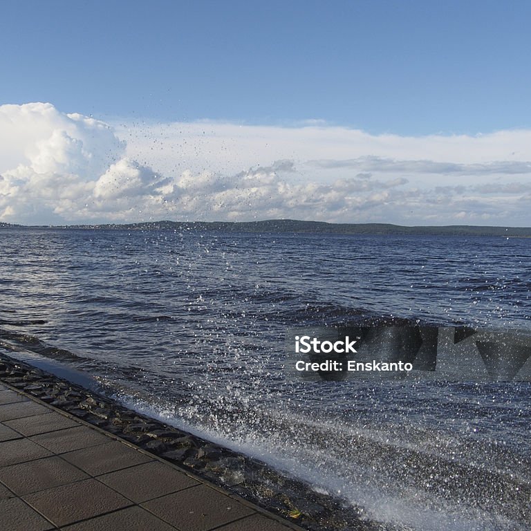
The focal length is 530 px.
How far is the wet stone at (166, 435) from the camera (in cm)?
514.1
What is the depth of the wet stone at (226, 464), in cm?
466.4
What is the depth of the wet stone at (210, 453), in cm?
485.2
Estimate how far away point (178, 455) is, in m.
4.70
